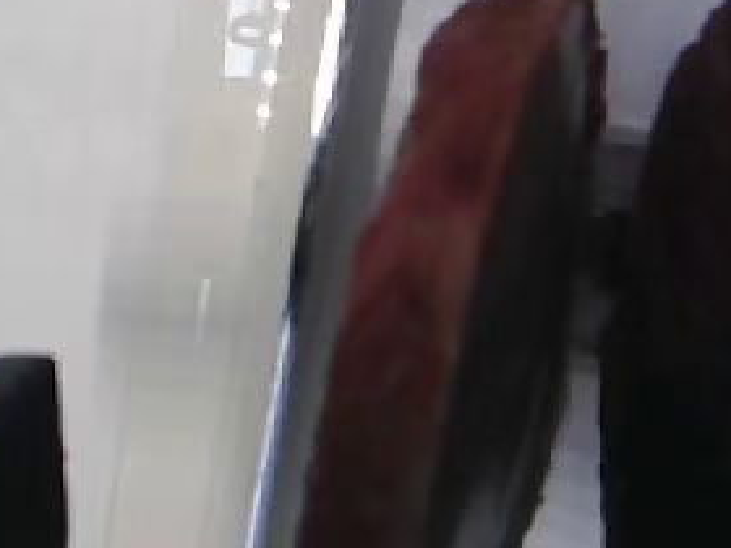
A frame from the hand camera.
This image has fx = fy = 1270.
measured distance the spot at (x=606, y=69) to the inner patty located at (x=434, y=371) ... 3.8 in.
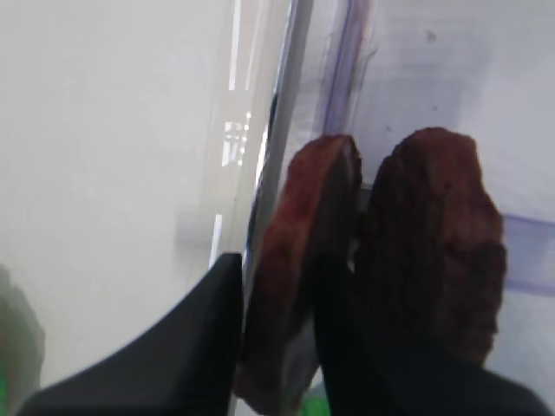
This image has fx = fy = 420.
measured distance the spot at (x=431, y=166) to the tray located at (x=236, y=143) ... 3.6 in.
